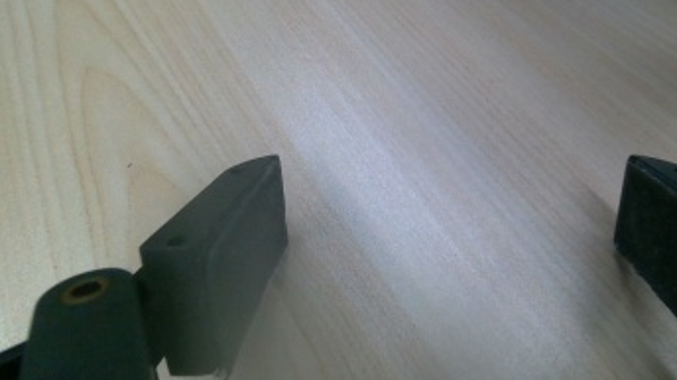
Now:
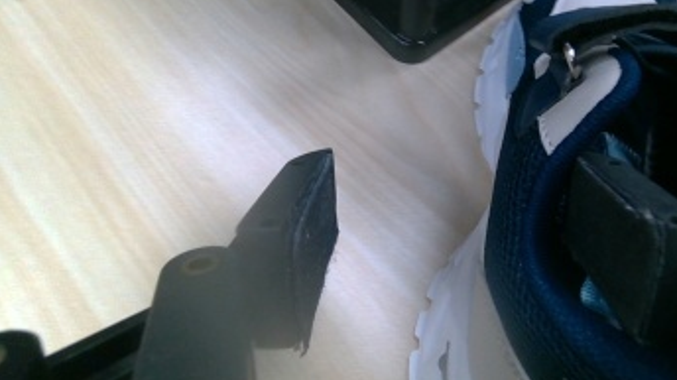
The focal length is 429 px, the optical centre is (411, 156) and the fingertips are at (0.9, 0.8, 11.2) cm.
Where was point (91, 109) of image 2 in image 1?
[404, 76]
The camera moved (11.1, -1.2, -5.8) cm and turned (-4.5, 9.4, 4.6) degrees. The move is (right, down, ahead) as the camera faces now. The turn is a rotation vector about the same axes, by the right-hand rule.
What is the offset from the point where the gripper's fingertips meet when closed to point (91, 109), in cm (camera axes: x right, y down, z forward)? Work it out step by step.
Match in image 1: (404, 76)
Lens distortion: small
Without the rotation = (404, 76) rotated by (4.5, -9.4, -4.6) degrees = (324, 42)
Disparity in x = 324 − 91 = 233 px
Pixels from centre = 324 − 411 = -87 px
Depth = (focal length × move right − pixels from centre × move ahead) ÷ disparity = (429 × 11.1 − (-87) × (-5.8)) ÷ 233 = (4761.9 − 504.6) ÷ 233 = 4257.3 ÷ 233 = 18.3 cm
Right of the camera = (x − centre x) × depth ÷ focal length = (91 − 411) × 18.3 ÷ 429 = -13.7 cm
Down from the camera = (y − centre y) × depth ÷ focal length = (109 − 156) × 18.3 ÷ 429 = -2.0 cm
Offset = (right, down, depth) − fingertips = (-13.7, -2.0, 18.3) − (0.9, 0.8, 11.2) = (-14.6, -2.8, 7.1) cm
Would the fingertips close on that exact spot? no
